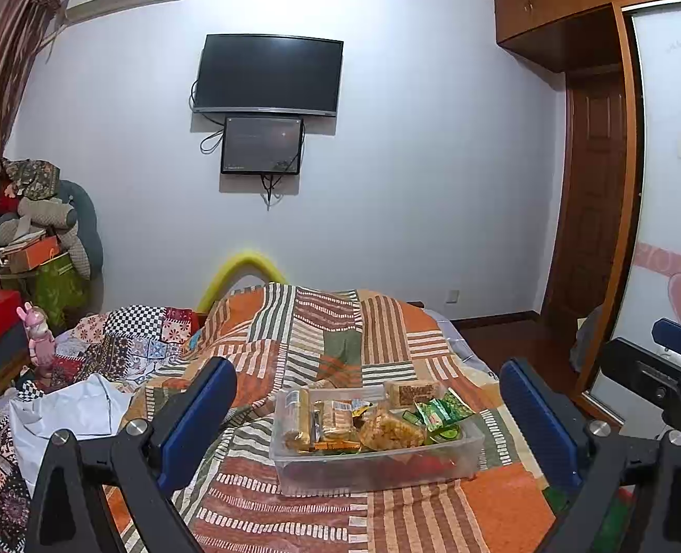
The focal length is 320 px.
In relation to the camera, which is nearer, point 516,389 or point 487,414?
point 516,389

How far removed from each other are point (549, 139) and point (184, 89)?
2458 millimetres

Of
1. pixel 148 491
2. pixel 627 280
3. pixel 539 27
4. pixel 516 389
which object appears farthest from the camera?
pixel 539 27

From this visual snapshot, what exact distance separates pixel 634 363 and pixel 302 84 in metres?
1.672

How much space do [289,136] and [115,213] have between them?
1.041 meters

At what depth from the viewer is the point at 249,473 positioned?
35.5 cm

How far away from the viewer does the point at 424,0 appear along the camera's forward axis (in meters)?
1.392

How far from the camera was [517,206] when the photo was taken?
196.4 centimetres

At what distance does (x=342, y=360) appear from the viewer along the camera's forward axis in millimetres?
756

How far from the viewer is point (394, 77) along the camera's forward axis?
5.037 feet

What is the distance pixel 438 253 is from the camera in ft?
6.320

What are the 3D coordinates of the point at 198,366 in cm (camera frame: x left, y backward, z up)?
(31.1, -62.9, -19.5)

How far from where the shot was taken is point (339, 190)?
1.672 metres

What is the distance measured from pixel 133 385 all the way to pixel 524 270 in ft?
8.079

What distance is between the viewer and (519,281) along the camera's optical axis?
7.122 feet

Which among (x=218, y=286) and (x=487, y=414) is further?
(x=218, y=286)

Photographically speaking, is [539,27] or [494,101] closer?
[539,27]

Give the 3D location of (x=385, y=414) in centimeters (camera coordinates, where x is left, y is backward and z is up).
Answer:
(-4.9, -33.7, -15.6)

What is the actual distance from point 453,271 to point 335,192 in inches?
36.39

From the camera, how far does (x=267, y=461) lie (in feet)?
1.252

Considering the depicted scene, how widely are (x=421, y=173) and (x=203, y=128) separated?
123.6cm

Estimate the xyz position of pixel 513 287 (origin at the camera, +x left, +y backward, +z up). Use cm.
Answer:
(-130.4, -217.6, -9.2)

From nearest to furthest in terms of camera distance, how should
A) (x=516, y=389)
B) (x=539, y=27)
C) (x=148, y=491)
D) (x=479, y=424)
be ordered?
(x=148, y=491) < (x=516, y=389) < (x=479, y=424) < (x=539, y=27)
